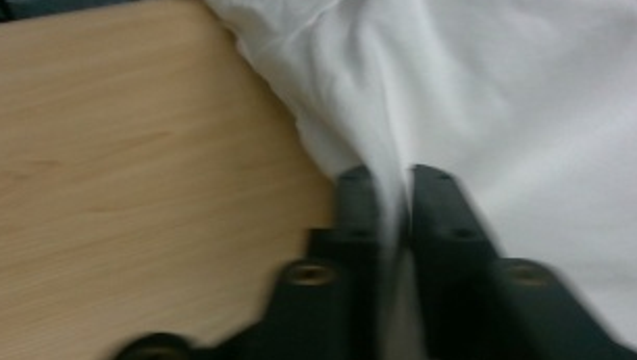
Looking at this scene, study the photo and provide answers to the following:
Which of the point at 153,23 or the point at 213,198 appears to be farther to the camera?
the point at 153,23

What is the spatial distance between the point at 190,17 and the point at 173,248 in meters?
0.260

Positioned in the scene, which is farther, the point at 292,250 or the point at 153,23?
the point at 153,23

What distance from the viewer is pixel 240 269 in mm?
250

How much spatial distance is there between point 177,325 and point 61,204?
0.115m

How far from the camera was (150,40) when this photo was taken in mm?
405

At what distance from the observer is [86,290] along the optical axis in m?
0.243

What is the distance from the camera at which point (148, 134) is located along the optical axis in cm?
32.4

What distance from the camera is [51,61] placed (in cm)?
38.4

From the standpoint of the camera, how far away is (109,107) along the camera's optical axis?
34.4 centimetres

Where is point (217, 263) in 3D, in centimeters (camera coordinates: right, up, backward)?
(-5.5, -4.6, -25.3)

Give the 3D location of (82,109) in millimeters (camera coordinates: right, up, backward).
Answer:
(-172, 51, -343)

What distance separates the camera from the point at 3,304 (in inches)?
9.37

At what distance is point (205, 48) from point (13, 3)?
1.699 m

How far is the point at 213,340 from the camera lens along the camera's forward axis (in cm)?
22.4

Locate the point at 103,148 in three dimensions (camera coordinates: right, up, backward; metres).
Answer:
(-0.144, 0.021, -0.315)

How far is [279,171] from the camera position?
0.979 feet

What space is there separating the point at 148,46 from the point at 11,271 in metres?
0.220

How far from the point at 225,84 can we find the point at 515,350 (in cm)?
33.0

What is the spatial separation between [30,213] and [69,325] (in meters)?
0.085
